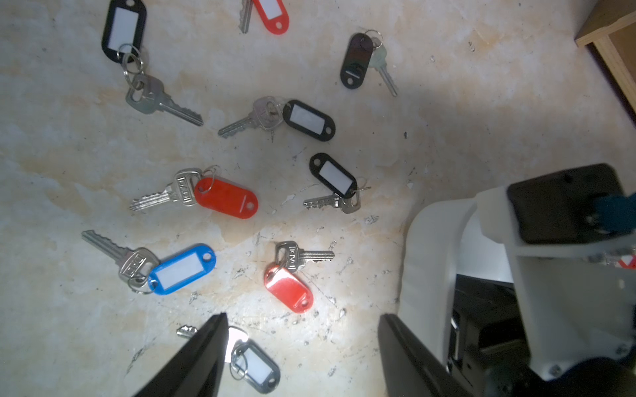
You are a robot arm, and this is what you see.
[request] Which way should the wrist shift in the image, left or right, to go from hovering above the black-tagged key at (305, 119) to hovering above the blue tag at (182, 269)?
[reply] left
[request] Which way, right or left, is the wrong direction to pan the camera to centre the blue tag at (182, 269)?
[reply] right
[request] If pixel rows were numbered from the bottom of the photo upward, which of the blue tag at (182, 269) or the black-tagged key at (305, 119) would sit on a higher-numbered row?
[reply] the black-tagged key
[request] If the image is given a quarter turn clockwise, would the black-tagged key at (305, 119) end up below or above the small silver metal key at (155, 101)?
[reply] below
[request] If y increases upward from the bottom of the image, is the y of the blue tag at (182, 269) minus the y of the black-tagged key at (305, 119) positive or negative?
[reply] negative
